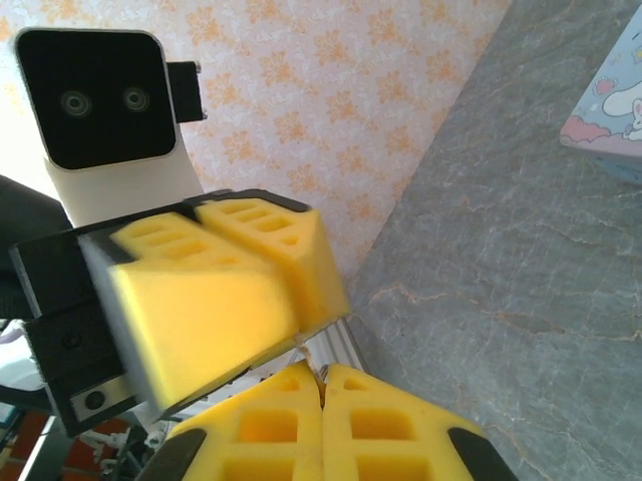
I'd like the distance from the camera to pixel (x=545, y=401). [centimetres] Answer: The depth of pixel (x=545, y=401) is 32 cm.
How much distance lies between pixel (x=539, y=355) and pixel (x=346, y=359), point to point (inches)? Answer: The Euclidean distance from pixel (x=539, y=355) to pixel (x=346, y=359) measures 13 in.
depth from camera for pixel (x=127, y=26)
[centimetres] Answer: From the viewpoint of this photo, pixel (x=127, y=26) is 58 cm away.
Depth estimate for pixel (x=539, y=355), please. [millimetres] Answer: Pixel (x=539, y=355) sits 339 mm from the camera.
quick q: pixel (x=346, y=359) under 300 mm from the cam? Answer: No.
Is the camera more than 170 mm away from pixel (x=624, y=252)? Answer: Yes.
